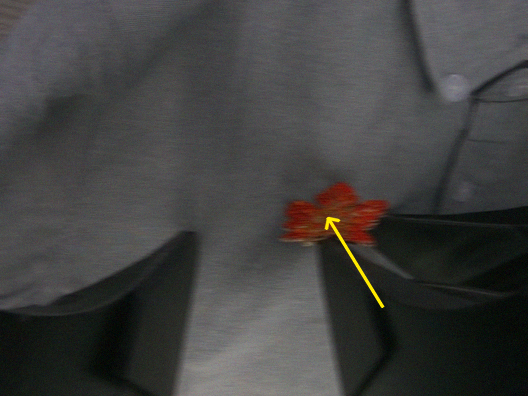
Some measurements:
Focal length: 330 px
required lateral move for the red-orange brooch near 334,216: right
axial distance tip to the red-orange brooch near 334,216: 0.008 m
